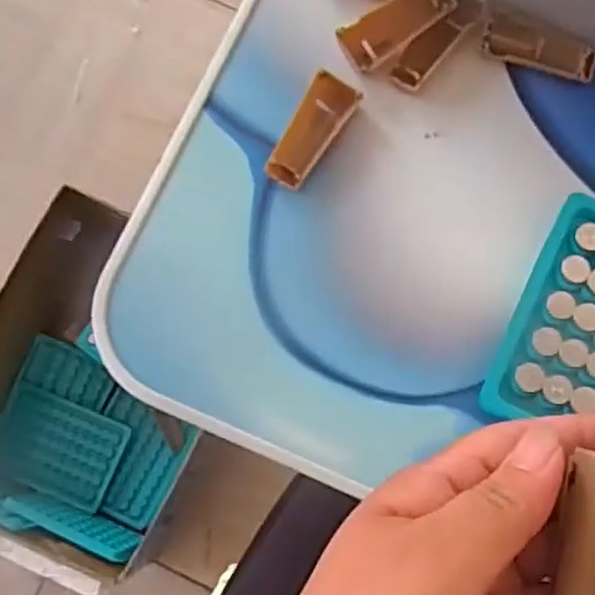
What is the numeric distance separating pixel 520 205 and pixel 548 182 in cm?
1.6

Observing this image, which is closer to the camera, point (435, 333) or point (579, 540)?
point (579, 540)

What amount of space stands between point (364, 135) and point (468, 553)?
19.0 cm

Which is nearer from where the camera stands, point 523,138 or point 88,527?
point 523,138

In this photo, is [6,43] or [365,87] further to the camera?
[6,43]

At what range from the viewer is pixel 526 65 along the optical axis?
32.0cm

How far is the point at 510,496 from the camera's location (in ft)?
0.66

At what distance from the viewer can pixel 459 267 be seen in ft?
1.03

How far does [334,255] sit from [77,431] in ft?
1.88

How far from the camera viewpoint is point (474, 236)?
31.7 centimetres

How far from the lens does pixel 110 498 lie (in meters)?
0.81

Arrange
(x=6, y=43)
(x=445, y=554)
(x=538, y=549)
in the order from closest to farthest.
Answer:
(x=445, y=554) < (x=538, y=549) < (x=6, y=43)

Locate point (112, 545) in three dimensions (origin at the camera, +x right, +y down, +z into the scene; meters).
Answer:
(-0.177, 0.241, 0.728)

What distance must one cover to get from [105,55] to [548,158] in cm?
74.9

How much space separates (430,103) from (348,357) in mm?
116

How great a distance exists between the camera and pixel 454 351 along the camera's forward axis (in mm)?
305

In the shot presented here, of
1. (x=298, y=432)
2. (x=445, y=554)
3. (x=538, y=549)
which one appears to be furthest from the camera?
(x=298, y=432)

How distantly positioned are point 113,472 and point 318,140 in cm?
58.8

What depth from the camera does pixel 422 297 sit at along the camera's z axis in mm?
312

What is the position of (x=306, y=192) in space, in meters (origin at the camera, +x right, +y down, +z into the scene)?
(0.005, -0.044, 0.316)

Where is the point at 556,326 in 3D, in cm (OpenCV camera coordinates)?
(10.4, 1.1, 28.9)

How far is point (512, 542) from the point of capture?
19.4 centimetres

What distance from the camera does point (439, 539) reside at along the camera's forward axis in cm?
19.0
